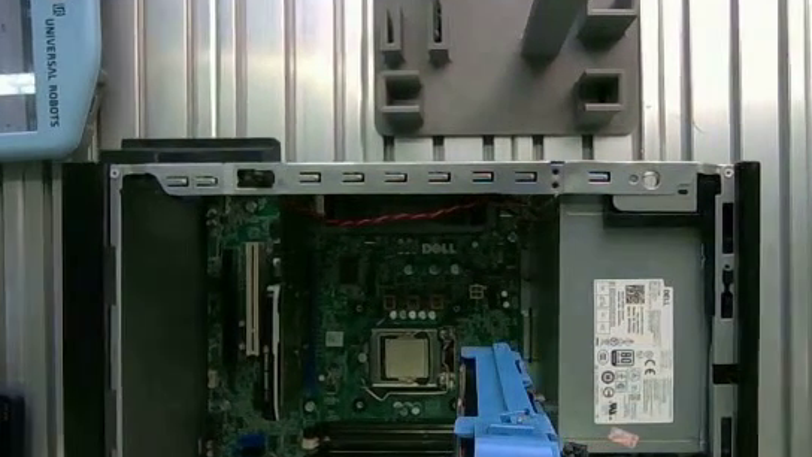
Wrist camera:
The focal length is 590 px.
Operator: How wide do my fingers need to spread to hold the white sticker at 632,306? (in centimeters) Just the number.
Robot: 4.1
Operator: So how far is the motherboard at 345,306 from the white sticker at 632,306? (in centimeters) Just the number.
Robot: 23.0
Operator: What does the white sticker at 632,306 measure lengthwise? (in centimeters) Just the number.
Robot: 7.7
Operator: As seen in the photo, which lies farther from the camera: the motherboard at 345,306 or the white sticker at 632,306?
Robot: motherboard
